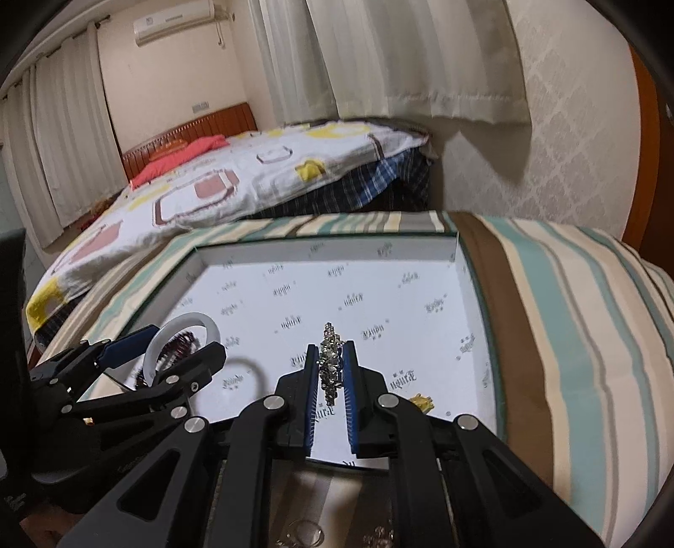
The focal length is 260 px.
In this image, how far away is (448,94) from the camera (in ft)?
1.786

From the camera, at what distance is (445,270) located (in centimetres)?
23.5

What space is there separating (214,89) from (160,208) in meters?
2.258

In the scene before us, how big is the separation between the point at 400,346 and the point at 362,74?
0.977 m

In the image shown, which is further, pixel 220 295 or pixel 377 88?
pixel 377 88

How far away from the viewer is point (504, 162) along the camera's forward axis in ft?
1.830

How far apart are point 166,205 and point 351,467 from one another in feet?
2.486

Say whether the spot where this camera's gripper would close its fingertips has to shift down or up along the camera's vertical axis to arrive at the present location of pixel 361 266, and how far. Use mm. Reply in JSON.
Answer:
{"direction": "up", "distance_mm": 60}

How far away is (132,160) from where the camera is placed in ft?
5.594

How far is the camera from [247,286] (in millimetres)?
277

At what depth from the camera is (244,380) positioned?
0.184 m

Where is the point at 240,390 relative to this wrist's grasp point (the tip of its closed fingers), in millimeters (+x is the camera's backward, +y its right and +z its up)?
(-48, -68, -41)

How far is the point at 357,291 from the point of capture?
9.36 inches

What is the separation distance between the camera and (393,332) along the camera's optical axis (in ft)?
0.637

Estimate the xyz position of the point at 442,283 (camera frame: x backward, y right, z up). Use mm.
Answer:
(-224, 106, 5)

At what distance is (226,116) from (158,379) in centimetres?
275.5

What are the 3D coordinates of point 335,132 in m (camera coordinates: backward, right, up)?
(-0.816, 0.024, 0.570)

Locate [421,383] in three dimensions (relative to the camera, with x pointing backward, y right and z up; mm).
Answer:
(-157, 62, -63)

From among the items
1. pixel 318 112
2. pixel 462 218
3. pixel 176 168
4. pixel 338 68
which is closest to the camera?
pixel 462 218

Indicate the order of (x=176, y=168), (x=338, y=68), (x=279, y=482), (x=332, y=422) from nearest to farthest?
(x=279, y=482)
(x=332, y=422)
(x=338, y=68)
(x=176, y=168)

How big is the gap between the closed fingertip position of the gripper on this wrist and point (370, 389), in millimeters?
50

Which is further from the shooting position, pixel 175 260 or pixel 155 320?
pixel 175 260

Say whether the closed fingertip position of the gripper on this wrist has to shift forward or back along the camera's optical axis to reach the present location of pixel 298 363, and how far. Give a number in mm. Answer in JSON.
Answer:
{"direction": "forward", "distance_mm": 60}

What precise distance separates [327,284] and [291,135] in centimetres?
94.5

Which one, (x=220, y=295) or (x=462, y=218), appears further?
(x=462, y=218)

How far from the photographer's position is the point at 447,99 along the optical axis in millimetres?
566

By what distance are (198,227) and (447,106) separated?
795 mm
